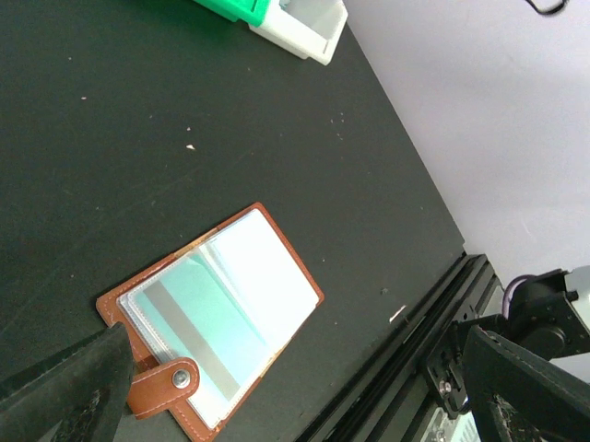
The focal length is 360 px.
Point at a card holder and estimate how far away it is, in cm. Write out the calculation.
Position in the image: (222, 304)
Endpoints: (176, 252), (263, 374)
Size in pixels = √((263 - 176)² + (374 - 252)²) = 150 px
Actual size ≈ 10.1 cm
Distance = focal length · actual size / size in pixels = 360 · 10.1 / 150 = 24.2 cm
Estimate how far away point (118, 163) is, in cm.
24.1
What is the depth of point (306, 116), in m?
0.438
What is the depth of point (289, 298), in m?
0.289
